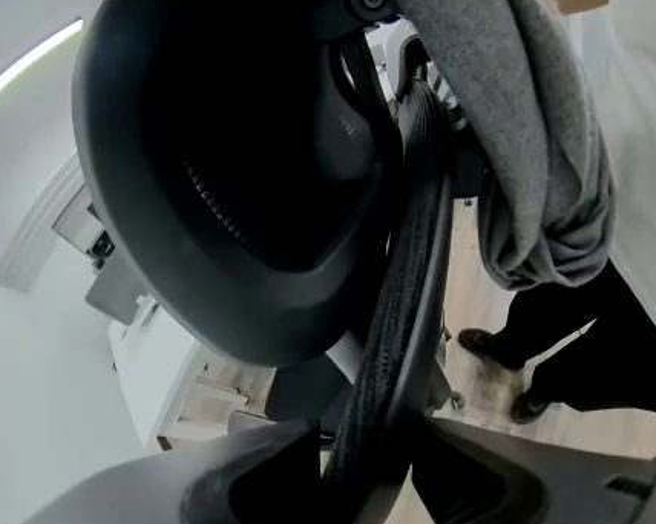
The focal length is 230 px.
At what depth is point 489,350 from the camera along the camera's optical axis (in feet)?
2.789

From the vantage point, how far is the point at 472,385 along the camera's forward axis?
2.844ft

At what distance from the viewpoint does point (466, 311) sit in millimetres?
1102

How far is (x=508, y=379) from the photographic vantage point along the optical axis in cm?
80.1

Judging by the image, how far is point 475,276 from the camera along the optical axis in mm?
1204

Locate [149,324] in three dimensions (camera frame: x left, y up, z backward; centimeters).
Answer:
(74.7, -22.5, -83.8)

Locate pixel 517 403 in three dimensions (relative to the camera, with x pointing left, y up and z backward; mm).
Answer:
(-843, -618, -701)

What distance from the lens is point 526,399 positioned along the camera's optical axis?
0.665 metres

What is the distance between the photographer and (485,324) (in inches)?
39.97

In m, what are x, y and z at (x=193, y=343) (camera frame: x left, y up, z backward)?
(0.418, -0.236, -0.647)

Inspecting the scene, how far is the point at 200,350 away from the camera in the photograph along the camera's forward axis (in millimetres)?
642

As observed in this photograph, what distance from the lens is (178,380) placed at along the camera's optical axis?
582 millimetres
